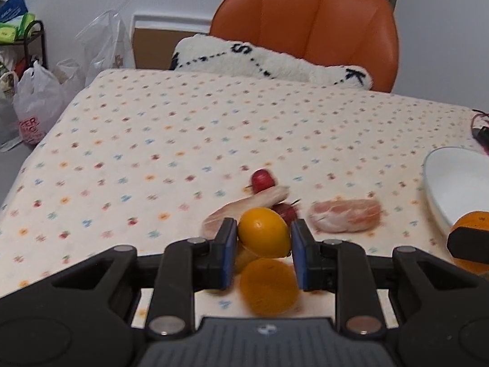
Q1. Jaw opening for the peeled pinkish segment seen at (x=331, y=215) (cm)?
A1. Roughly 2.7 centimetres.

Q2. what is distance of the peeled pinkish segment seen at (x=331, y=215) to the camera
(Unit: cm)
A2. The depth is 26.9 centimetres.

Q3. what is distance of the rack to the camera
(Unit: cm)
A3. I'd estimate 132.6 centimetres.

